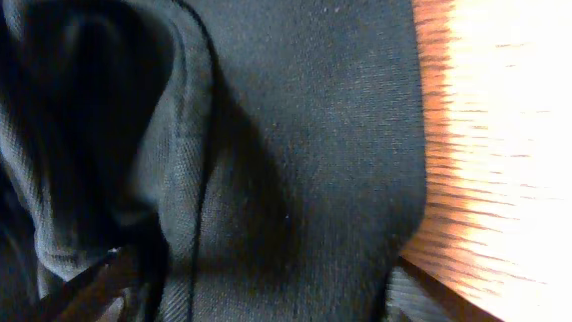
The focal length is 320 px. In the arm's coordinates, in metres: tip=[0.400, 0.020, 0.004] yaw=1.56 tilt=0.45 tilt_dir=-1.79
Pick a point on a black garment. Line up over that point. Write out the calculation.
Black garment: pixel (190, 92)
Where the gripper would land: (260, 260)
Offset right in the picture ≈ -0.022 m
Offset up in the picture ≈ 0.047 m
Picture right, in the arm's axes = (cos(yaw), sin(yaw)) = (cos(1.56), sin(1.56)) = (0.011, 1.000)
Picture up, in the arm's axes = (-sin(yaw), cos(yaw)) = (-1.000, 0.011)
Move = offset right × picture right + offset up × picture up = -0.022 × (0.011, 1.000) + 0.047 × (-1.000, 0.011) = (-0.047, -0.021) m
Goal = tip + move = (0.400, 0.020) + (-0.047, -0.021) = (0.353, -0.001) m
Length of the move = √((-0.047)² + (-0.021)²) = 0.051 m
Lined up before moving (within 0.02 m)? 0.051 ≥ 0.02, so no
